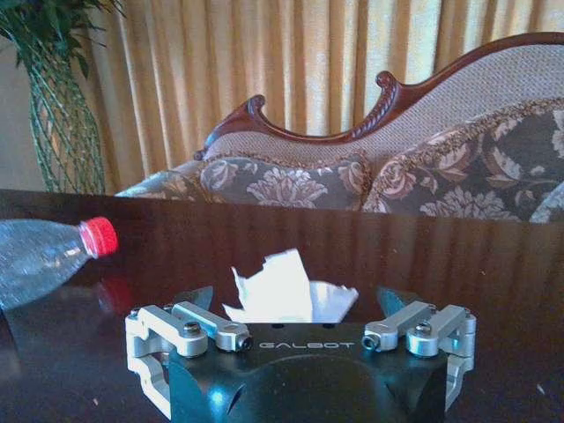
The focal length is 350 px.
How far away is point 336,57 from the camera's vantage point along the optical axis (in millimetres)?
1923

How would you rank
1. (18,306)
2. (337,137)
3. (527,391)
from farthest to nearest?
1. (337,137)
2. (18,306)
3. (527,391)

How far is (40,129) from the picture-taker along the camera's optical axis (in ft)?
5.764

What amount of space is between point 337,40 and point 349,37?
2.68 inches

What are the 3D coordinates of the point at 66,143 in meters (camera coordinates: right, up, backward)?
(-1.130, 0.377, -1.827)

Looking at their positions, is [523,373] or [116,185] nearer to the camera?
[523,373]

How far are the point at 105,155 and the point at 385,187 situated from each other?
2.152m

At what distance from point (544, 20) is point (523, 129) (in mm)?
994

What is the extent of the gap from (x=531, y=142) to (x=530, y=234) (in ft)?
3.229

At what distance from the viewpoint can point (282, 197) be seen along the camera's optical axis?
138.2 cm

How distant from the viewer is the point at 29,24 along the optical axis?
5.041ft

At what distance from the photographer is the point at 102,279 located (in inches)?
11.40

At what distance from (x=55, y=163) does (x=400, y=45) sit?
1.980 m

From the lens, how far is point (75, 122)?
1803 millimetres

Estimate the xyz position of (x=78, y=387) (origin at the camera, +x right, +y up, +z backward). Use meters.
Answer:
(-0.110, -0.096, -0.188)

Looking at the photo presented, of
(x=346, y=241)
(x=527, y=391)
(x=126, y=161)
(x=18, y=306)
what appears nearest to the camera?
(x=527, y=391)

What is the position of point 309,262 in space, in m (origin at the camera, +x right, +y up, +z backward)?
(0.028, -0.043, -0.303)

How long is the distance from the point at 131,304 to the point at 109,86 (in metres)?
2.538

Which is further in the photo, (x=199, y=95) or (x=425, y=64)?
(x=199, y=95)

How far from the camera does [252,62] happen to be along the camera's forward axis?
205.3 centimetres

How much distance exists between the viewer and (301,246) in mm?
331

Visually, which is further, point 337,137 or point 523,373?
point 337,137

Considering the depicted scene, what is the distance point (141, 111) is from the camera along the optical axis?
2.354 m
